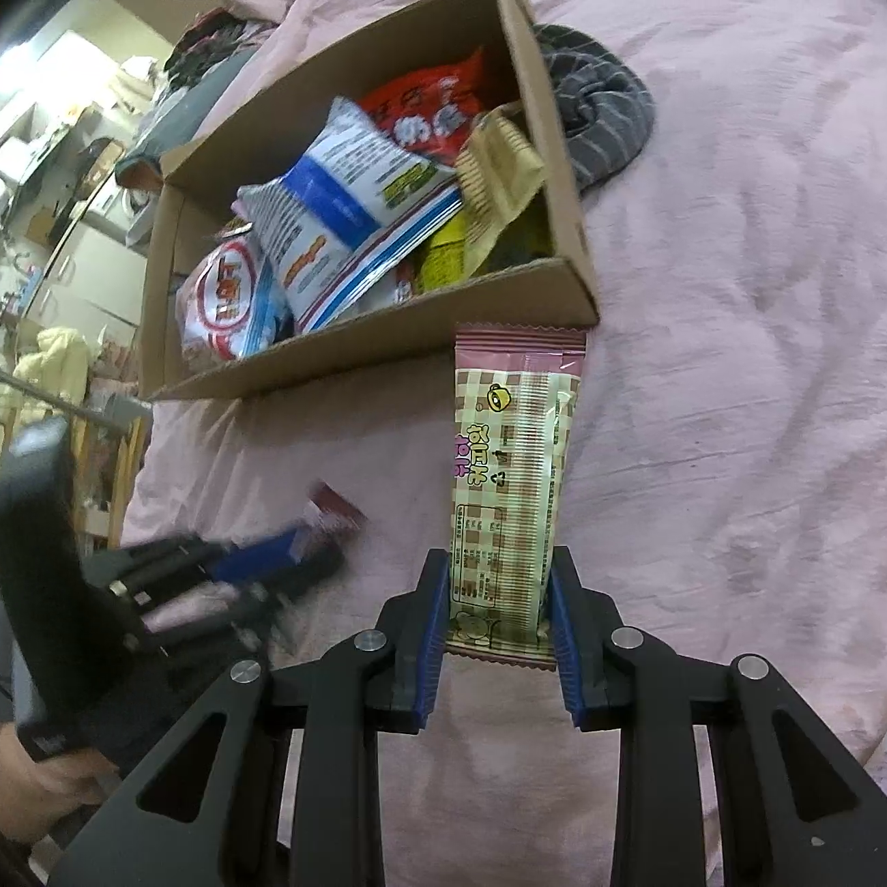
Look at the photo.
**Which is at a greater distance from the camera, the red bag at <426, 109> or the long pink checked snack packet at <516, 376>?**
The red bag.

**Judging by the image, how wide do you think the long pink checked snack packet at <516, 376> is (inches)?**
~1.1 in.

